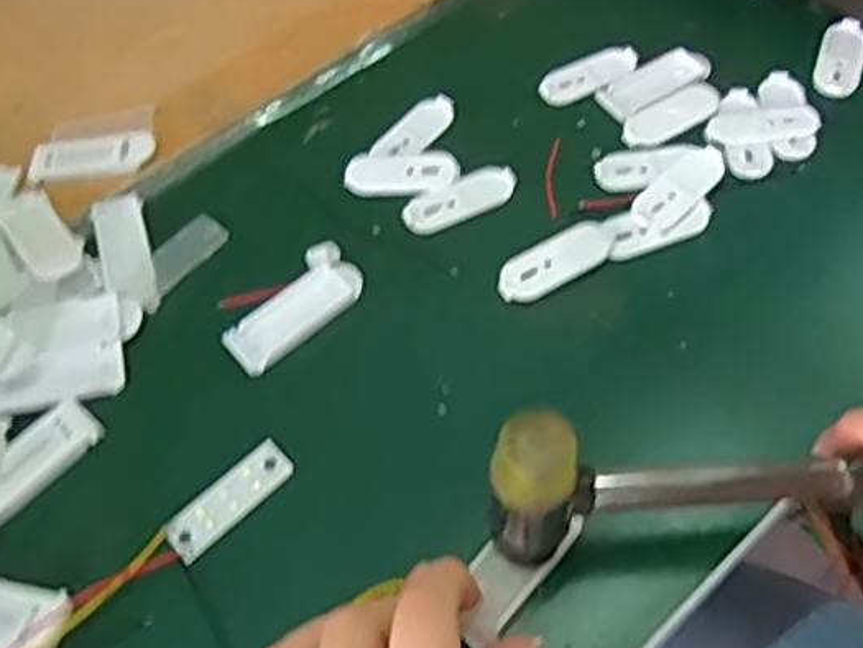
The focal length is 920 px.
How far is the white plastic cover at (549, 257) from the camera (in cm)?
37.9
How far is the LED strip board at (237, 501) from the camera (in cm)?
32.6
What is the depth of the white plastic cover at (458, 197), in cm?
40.3
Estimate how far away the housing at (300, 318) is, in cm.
37.3
